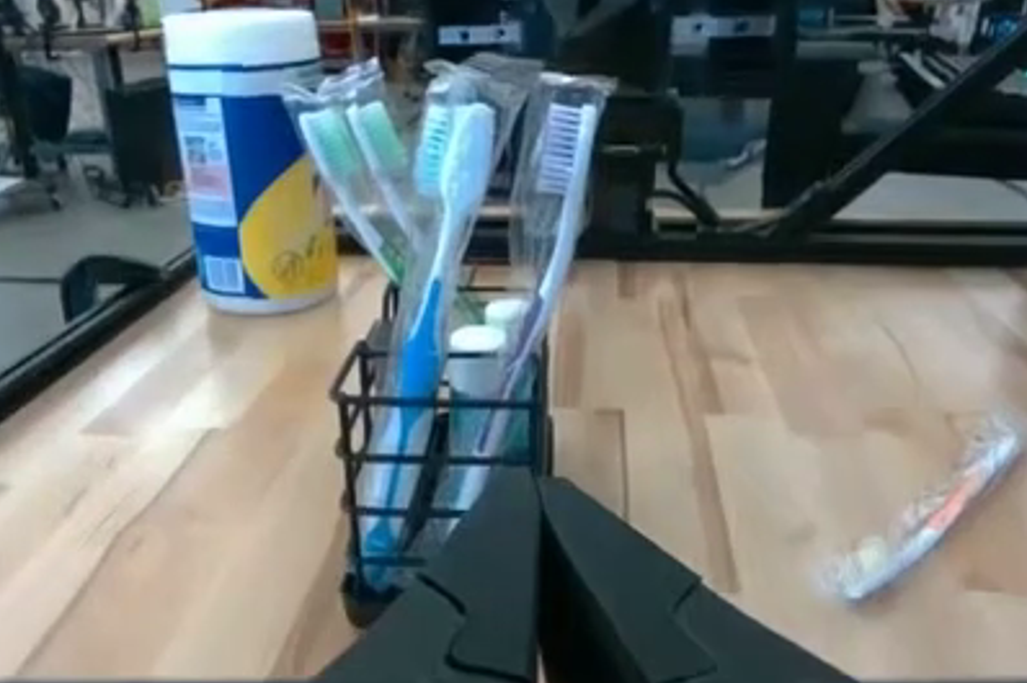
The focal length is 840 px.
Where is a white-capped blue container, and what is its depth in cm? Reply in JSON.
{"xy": [238, 50], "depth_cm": 60.2}
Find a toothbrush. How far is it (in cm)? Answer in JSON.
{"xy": [458, 140], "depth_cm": 28.1}
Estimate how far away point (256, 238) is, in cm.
66.8
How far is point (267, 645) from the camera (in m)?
0.355
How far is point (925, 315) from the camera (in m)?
0.660
